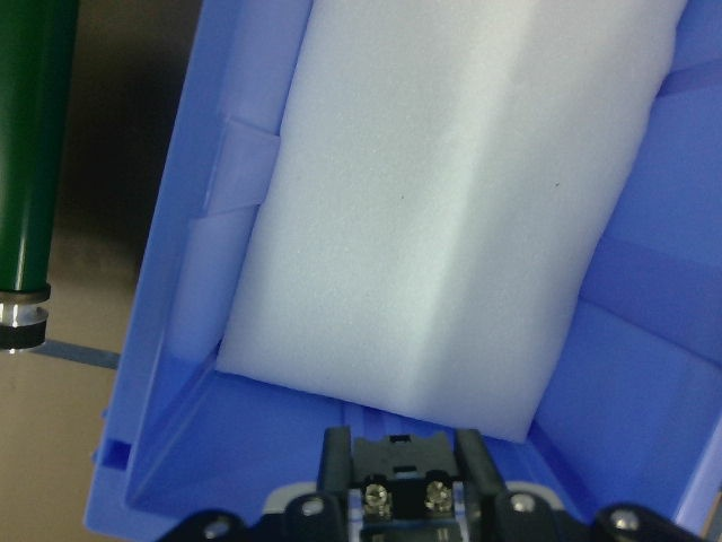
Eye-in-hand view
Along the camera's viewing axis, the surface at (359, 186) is 26 cm out.
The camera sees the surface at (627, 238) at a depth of 25 cm.
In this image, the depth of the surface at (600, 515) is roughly 11 cm.
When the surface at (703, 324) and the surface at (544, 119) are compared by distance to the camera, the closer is the surface at (703, 324).
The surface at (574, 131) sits 26 cm from the camera.
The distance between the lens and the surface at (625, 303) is 24 cm.
